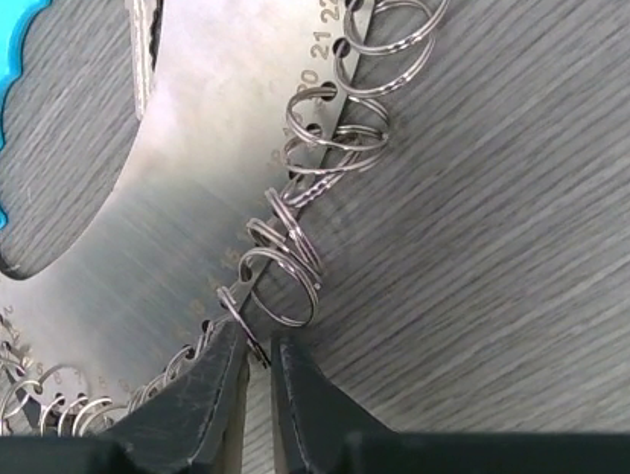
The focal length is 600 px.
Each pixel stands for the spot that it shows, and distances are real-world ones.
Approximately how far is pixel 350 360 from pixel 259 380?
0.088ft

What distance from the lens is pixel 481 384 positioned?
13.1cm

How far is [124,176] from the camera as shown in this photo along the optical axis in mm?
160

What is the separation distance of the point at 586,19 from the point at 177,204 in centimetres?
9.9

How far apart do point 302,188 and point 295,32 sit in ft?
0.113

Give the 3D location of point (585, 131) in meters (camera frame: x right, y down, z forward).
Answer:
(0.051, -0.020, 0.118)

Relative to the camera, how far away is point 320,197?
0.140m

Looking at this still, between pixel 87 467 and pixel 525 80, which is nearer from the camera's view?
pixel 87 467

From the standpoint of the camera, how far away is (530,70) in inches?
4.72

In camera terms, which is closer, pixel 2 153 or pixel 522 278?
pixel 522 278

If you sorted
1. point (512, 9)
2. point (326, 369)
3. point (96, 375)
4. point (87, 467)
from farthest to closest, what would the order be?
point (96, 375) > point (326, 369) > point (512, 9) > point (87, 467)

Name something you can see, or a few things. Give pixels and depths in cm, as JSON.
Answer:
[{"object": "curved metal plate", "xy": [159, 182], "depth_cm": 15.6}, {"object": "light-blue strip", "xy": [6, 75], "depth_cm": 16.8}]

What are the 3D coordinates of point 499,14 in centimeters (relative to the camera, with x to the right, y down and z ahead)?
(3.6, -4.3, 12.1)

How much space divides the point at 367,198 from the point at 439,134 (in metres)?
0.020

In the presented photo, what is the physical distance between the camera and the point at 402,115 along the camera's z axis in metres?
0.130

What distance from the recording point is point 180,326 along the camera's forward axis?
0.529 ft

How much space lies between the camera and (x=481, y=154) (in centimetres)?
12.5

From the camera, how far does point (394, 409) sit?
0.459ft
